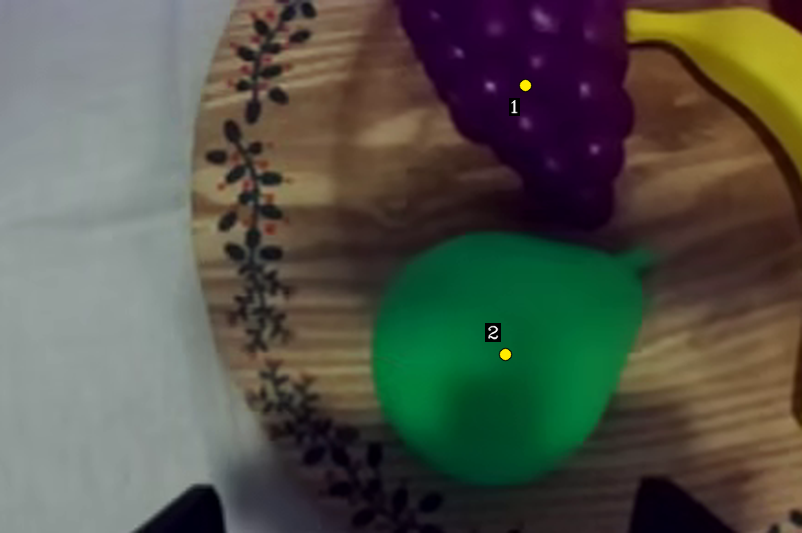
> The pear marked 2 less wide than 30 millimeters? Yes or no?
no
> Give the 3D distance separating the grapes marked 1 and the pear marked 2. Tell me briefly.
Just about 74 millimeters.
